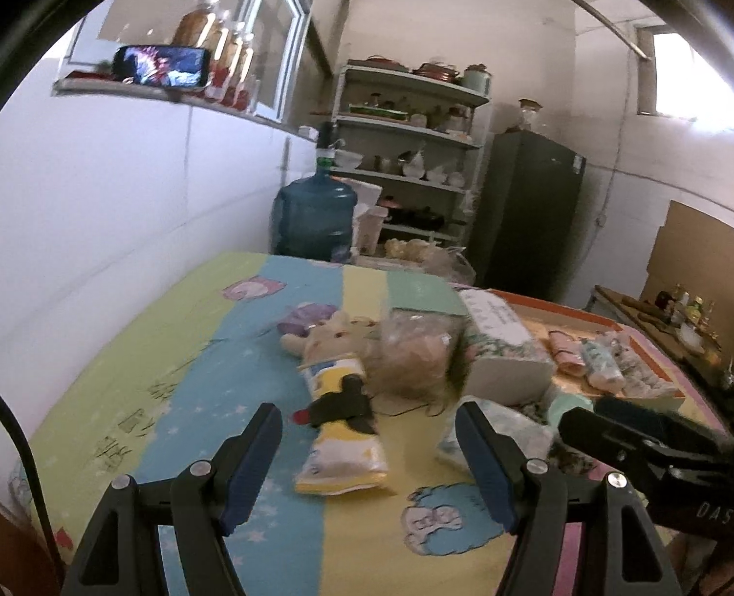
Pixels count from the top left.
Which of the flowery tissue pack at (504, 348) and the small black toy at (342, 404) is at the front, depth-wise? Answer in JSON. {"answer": "small black toy"}
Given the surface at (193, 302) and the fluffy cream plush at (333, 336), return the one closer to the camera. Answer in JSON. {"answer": "fluffy cream plush at (333, 336)"}
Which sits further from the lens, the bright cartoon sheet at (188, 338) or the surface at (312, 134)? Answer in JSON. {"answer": "surface at (312, 134)"}
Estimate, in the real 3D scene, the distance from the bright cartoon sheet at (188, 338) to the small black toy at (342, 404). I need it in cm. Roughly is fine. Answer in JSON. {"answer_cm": 18}
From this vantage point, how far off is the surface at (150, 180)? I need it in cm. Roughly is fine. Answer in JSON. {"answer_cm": 28}
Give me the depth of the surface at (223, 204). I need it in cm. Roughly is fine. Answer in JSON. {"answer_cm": 53}
